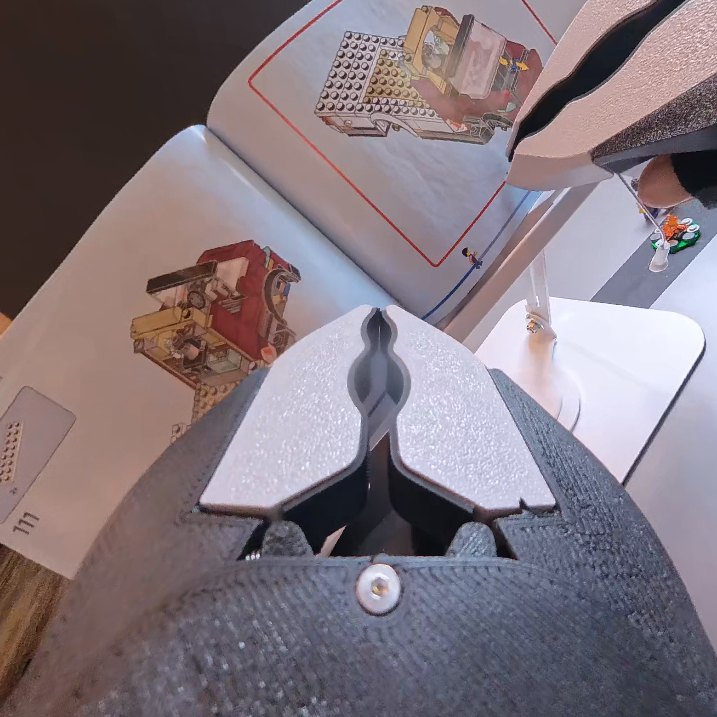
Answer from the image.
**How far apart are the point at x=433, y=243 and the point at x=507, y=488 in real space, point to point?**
About 11.5 cm apart.

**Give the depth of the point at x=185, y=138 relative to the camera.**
Estimated at 13.9 cm.

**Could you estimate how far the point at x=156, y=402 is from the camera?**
The depth is 15.0 cm.

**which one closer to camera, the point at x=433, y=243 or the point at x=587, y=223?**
The point at x=433, y=243 is nearer.

